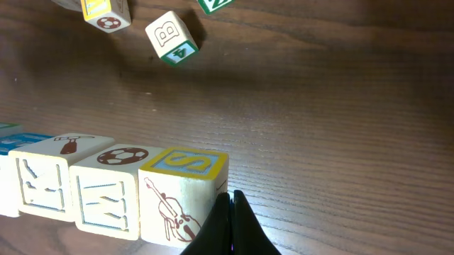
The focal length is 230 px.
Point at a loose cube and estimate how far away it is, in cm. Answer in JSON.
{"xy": [172, 37], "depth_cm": 18.7}
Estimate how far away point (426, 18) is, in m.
0.176
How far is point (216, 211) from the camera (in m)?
0.076
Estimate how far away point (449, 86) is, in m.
0.173
